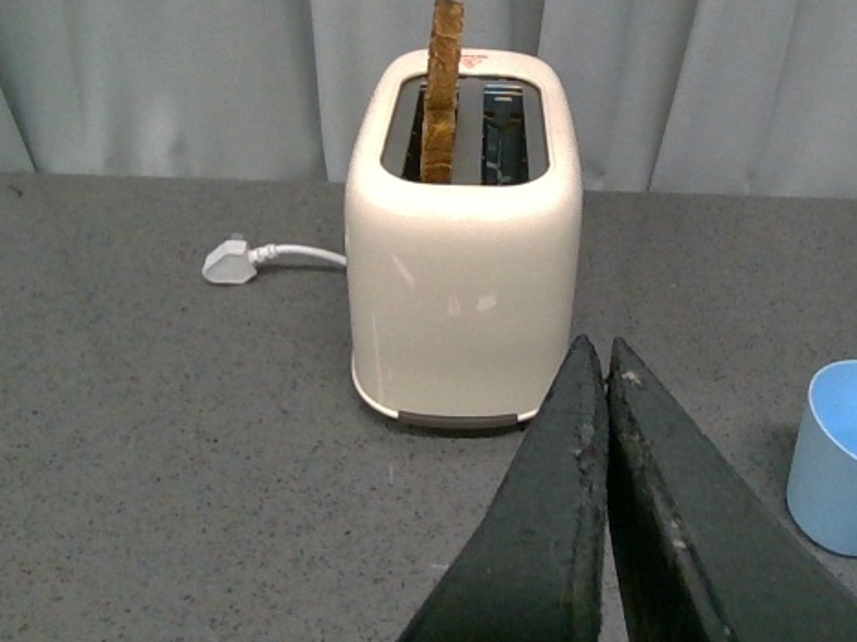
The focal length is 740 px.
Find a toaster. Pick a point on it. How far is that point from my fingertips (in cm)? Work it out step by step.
Where the fingertips would meet: at (596, 361), depth ≈ 10.2 cm
Toaster: at (459, 265), depth ≈ 36.9 cm
Ahead = object depth − fingertip depth = 36.9 − 10.2 = 26.7 cm
Right of the fingertips ≈ -4.2 cm
Down from the fingertips ≈ 0.0 cm
Total distance = √(ahead² + right² + down²) = √(26.7² + (-4.2)² + 0.0²) = 27.0 cm
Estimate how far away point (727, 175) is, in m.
0.690
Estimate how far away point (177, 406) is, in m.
0.450
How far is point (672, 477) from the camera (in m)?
0.072
